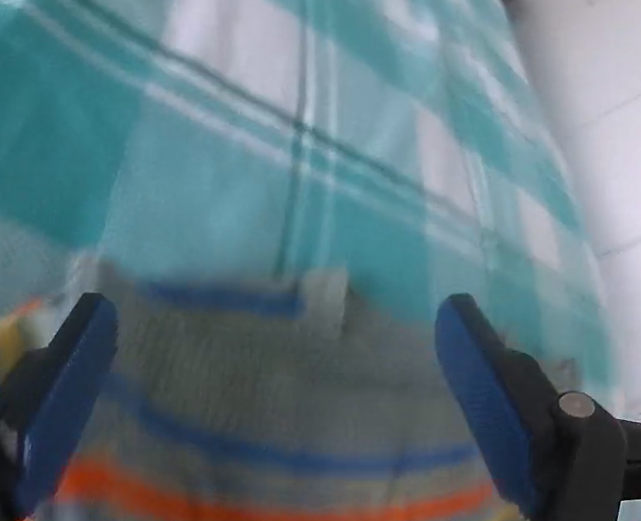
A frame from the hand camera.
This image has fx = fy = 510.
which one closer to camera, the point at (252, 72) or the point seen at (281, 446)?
the point seen at (281, 446)
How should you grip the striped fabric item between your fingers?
Pinch a fold and lift gently
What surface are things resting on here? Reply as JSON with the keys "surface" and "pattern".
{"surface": "cloth", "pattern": "teal and white checks"}
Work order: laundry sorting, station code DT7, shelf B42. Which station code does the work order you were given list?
DT7
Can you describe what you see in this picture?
Your two blue-padded gripper fingers are open over a grey fabric item with blue and orange stripes, which lies on a teal and white checked cloth.
